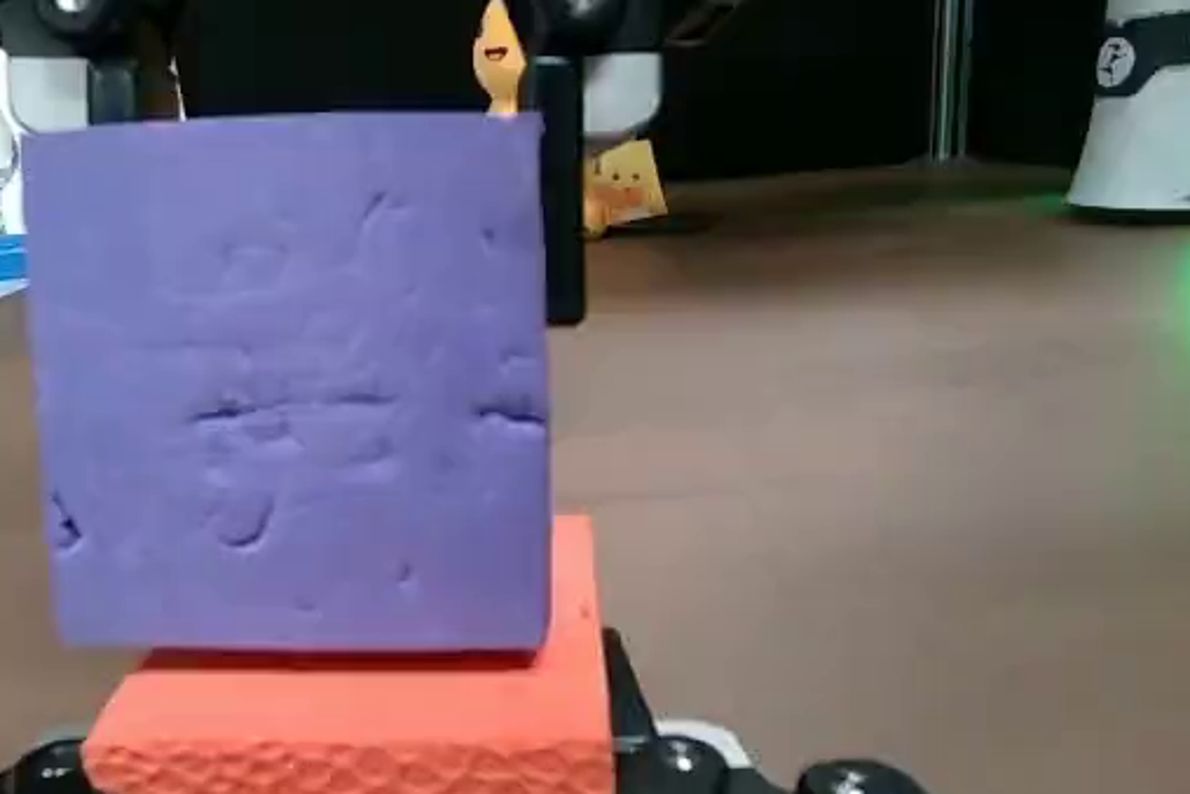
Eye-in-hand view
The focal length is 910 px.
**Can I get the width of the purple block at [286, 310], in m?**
0.053

